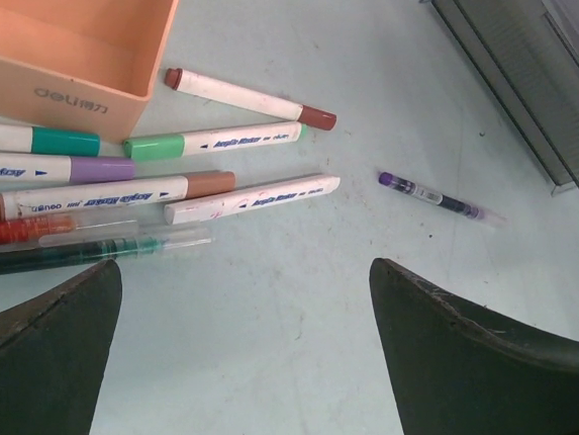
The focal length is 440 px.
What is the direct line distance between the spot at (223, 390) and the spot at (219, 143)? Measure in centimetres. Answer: Around 13.4 cm.
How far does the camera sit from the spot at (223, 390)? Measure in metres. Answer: It's 0.209 m away.
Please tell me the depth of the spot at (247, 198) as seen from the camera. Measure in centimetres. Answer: The depth is 24.4 cm.
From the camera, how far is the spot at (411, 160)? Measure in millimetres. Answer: That's 365 mm.
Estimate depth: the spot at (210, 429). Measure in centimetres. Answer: 19.9 cm, roughly.
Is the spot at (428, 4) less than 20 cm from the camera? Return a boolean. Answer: false
